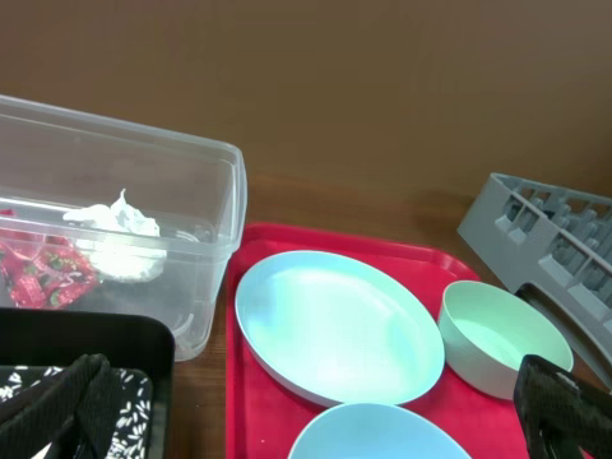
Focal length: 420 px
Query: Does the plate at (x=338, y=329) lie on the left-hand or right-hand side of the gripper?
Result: Right, no doubt.
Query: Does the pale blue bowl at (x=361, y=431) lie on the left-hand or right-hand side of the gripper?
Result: Right, no doubt.
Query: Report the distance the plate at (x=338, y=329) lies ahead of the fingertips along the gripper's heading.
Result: Around 22.1 centimetres to go.
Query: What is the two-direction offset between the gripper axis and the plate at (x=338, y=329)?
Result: The alignment correction needed for the plate at (x=338, y=329) in the tool frame is 1.8 centimetres to the right and 16.9 centimetres down.
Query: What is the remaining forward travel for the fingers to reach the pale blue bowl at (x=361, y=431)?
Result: About 10.2 centimetres along the axis.
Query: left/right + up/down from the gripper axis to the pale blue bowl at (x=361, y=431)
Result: The gripper should go 2.7 centimetres to the right and 14.9 centimetres down.
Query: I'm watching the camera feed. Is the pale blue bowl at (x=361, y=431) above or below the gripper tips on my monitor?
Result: In the photo, the pale blue bowl at (x=361, y=431) is below the gripper tips.
